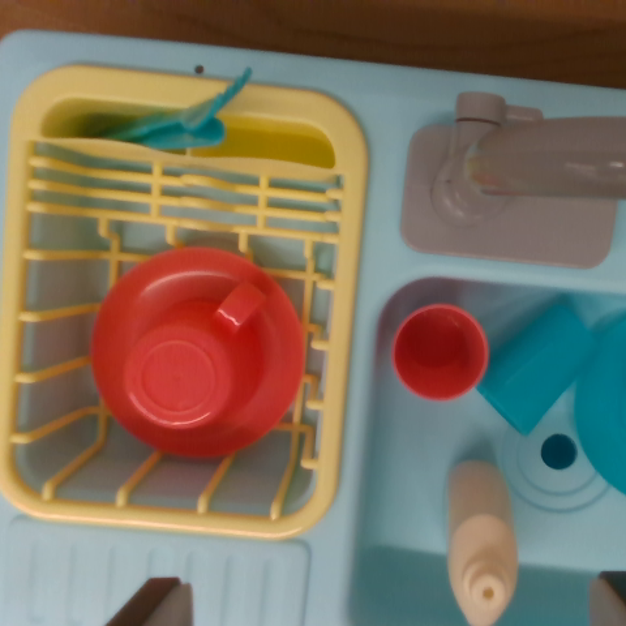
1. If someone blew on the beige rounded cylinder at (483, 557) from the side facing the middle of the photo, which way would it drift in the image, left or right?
Right.
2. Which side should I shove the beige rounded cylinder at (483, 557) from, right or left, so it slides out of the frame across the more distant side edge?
Right.
